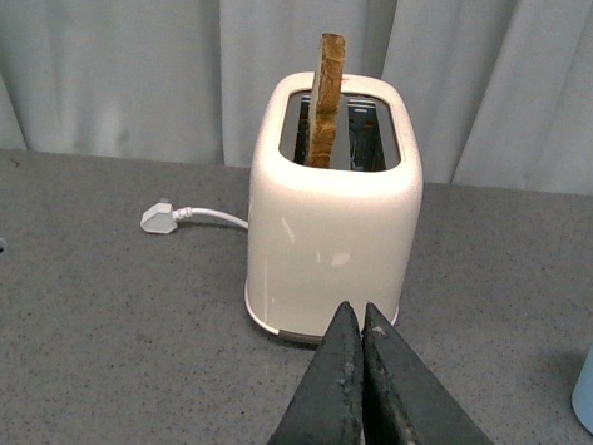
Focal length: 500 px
Of pixel column 212, row 136 and pixel column 336, row 439, the one nearer the lens is pixel column 336, row 439.
Between pixel column 228, row 218 and pixel column 495, row 372, the one that lies farther from the camera is pixel column 228, row 218.
The vector from pixel column 221, row 40 to pixel column 495, row 372 has a length of 45.2 cm.
